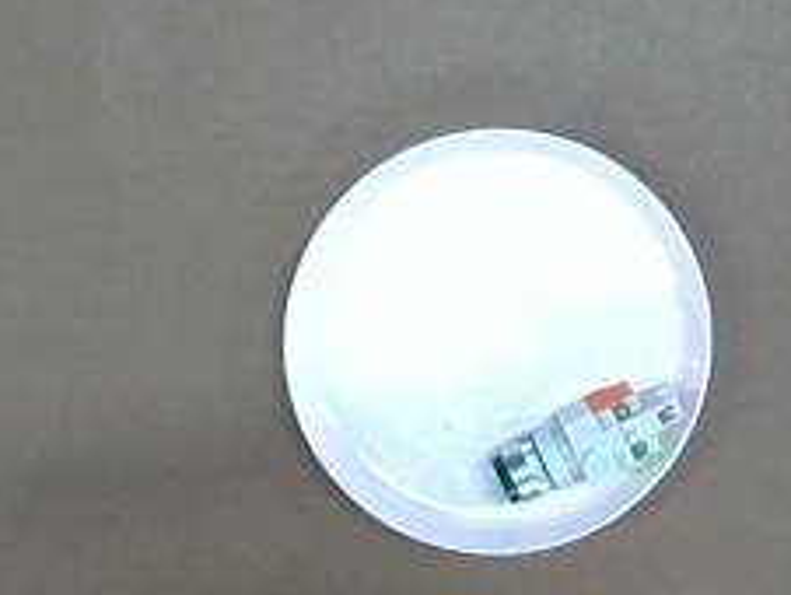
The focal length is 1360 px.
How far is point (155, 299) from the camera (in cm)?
60.6
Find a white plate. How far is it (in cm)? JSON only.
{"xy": [495, 274], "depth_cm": 59.3}
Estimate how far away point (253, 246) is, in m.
0.600
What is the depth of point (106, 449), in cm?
61.9
